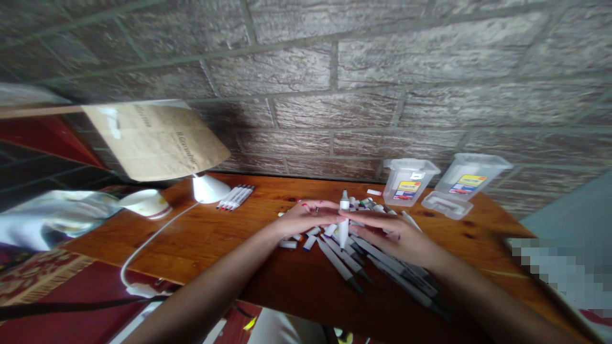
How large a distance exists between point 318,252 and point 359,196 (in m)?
0.227

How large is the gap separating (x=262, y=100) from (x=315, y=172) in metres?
0.312

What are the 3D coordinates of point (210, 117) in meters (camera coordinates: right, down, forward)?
(-0.299, -0.227, 0.463)

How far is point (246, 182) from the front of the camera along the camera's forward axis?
1.732ft

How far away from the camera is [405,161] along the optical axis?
0.359 meters

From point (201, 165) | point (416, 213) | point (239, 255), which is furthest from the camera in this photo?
point (416, 213)

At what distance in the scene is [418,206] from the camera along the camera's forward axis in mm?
389

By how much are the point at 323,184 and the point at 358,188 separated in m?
0.114

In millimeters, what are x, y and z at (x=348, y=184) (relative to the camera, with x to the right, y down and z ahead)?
(127, 49, 496)

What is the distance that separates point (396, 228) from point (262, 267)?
22.8 centimetres

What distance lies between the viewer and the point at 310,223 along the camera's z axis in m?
0.254

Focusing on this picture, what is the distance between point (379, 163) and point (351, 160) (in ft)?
0.260

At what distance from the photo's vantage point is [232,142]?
0.516 metres

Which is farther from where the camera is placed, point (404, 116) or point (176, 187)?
point (176, 187)

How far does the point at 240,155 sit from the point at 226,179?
5.03 inches

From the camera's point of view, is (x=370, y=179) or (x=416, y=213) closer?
(x=416, y=213)

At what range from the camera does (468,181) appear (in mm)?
351

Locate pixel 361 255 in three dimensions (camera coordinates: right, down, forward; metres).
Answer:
(0.095, 0.197, 0.276)

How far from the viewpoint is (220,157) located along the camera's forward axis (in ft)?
1.167

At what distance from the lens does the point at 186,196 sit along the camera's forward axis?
0.491 m

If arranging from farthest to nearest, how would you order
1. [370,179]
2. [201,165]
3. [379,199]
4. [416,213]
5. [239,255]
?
[370,179] → [379,199] → [416,213] → [201,165] → [239,255]

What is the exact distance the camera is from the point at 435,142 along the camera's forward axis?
368mm
